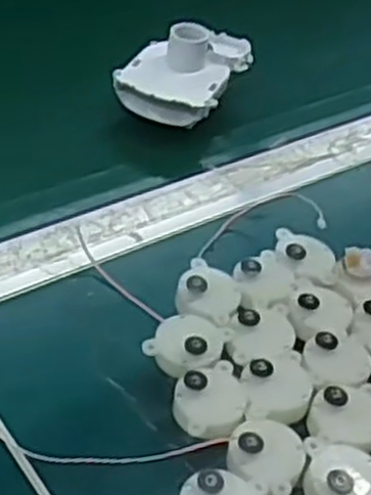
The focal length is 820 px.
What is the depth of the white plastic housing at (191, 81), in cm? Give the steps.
Opposite edges: (137, 115), (237, 37)
True size ~ 9.0 cm
Apparent size = sqrt((237 - 137)**2 + (115 - 37)**2) = 127 px
Depth = focal length * true size / apparent size = 820 * 9.0 / 127 = 58.1 cm
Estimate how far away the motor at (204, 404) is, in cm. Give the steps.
Opposite edges: (218, 361), (218, 438)
True size ~ 3.5 cm
Apparent size = 438 - 361 = 77 px
Depth = focal length * true size / apparent size = 820 * 3.5 / 77 = 37.3 cm
